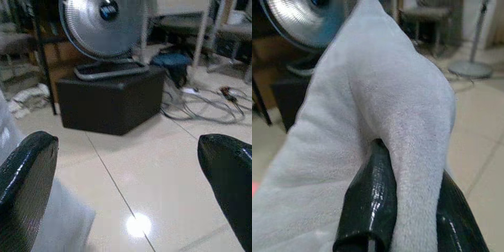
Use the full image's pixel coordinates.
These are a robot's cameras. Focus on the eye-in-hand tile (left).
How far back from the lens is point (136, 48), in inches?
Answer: approx. 45.9 inches
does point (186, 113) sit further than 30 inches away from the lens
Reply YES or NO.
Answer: YES
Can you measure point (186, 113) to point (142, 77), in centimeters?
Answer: approx. 41.1 centimeters
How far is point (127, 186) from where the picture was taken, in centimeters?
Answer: approx. 87.2 centimeters
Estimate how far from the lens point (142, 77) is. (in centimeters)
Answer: approx. 105.5 centimeters
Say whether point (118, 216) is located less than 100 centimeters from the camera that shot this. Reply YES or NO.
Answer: YES
